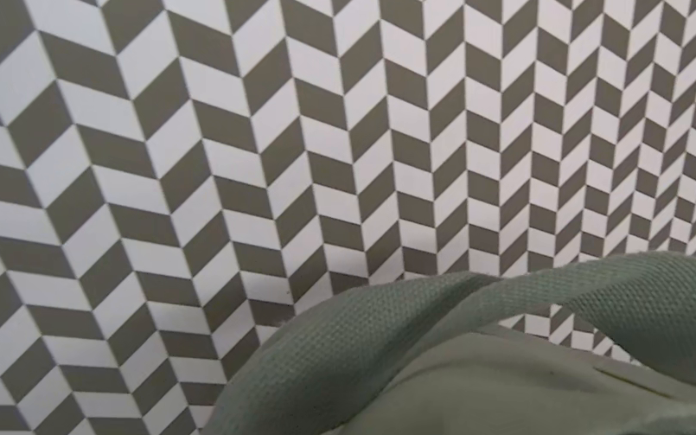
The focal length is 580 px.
How much distance separates the camera from the surface at (114,153)? Measure in millimeters. A rough figure will do. Reply in plain English. -> The picture puts the surface at (114,153) at a depth of 301 mm.
Which one's further back, the surface at (59,288) or the surface at (676,88)? Reply in plain English. -> Of the two, the surface at (59,288) and the surface at (676,88), the farther is the surface at (676,88).
Depth reading at the surface at (51,189)? Measure in millimeters. A rough figure will do. Reply in plain English. -> From the viewpoint of this photo, the surface at (51,189) is 300 mm away.
Estimate the camera's range to the surface at (322,133). Measure in millimeters. A rough figure will do. Reply in plain English. -> The surface at (322,133) is at a depth of 331 mm.
Is distance camera to the surface at (583,24) smaller than 600 mm? -> yes
